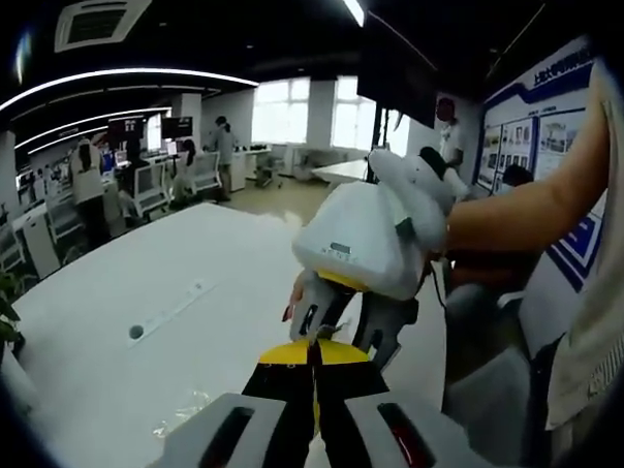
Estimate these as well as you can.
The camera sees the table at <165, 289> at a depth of 1.5 ft.
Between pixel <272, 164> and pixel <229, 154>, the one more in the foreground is pixel <229, 154>.
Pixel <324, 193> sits 14.1 ft from the camera.
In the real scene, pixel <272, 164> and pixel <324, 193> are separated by 4.6 ft, point to point.
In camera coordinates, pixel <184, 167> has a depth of 8.7 ft.
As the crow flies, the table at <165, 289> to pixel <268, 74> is 18.7 ft.
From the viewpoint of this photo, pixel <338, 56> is 10.2 ft away.
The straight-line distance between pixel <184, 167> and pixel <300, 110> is 10.5 ft.
